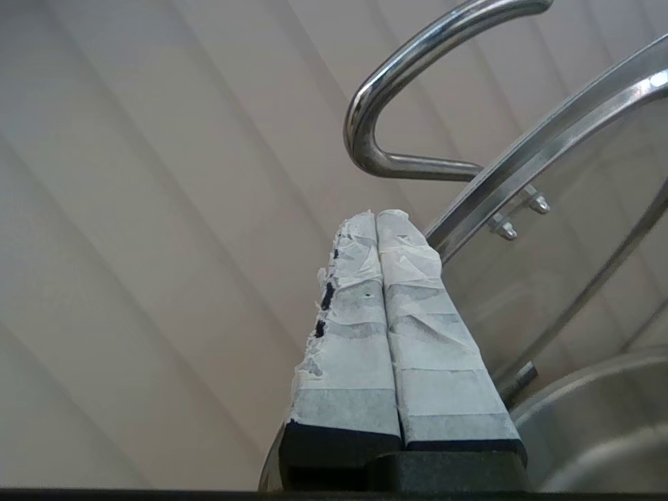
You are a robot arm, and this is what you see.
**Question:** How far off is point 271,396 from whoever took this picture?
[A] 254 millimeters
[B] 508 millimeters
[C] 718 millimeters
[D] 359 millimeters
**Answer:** D

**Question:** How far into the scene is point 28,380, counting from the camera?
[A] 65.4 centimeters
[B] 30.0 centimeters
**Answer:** B

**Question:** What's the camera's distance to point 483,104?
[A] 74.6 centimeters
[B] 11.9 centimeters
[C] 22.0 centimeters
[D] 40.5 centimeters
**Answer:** D

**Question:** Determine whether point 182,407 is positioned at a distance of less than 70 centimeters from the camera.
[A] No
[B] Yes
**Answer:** B

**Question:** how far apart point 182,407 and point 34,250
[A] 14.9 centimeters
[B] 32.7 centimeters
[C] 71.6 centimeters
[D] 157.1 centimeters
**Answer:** A

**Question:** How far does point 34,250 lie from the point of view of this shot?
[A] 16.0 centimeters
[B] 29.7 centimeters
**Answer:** B

